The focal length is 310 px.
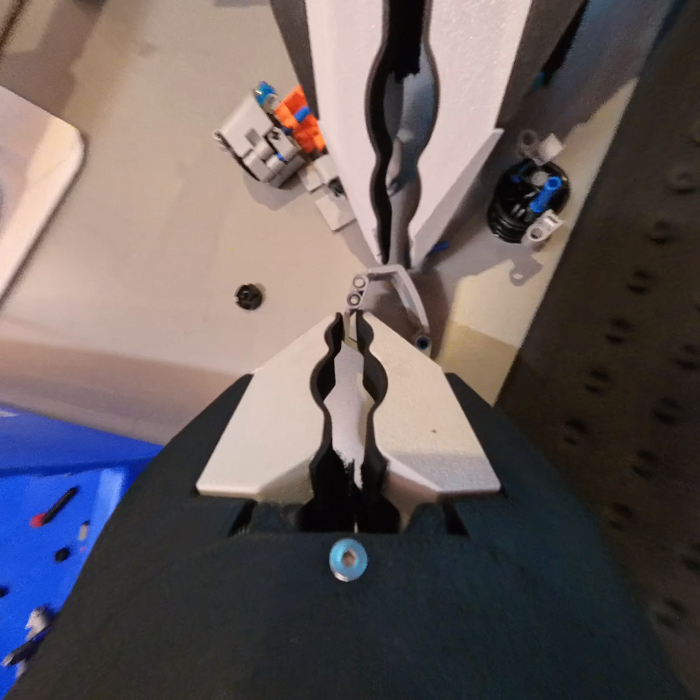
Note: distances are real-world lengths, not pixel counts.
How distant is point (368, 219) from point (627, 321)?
0.367ft

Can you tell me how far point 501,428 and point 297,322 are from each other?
4.99 inches

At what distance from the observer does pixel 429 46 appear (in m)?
0.087

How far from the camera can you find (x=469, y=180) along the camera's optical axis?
10.8cm

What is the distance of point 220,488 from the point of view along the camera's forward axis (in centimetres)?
6.4

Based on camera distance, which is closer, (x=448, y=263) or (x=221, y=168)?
(x=448, y=263)

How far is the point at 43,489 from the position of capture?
0.203m

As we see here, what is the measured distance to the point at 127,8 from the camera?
0.811 ft

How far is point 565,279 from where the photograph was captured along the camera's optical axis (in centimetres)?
13.4

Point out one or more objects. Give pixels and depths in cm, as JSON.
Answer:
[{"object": "black perforated board", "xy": [638, 337], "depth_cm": 11.9}, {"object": "blue pin", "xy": [548, 190], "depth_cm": 12.0}, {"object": "blue bin", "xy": [45, 495], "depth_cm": 20.1}]

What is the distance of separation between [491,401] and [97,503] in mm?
181

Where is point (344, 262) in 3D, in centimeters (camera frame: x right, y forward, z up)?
(-0.3, 17.5, 5.0)

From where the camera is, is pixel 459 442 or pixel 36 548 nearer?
pixel 459 442

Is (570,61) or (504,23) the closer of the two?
(504,23)

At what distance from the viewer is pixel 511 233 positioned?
0.146 m

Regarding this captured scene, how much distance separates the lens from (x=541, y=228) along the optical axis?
126mm

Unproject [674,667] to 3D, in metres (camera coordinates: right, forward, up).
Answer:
(0.109, 0.104, -0.107)

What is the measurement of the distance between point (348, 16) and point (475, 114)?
4.8cm
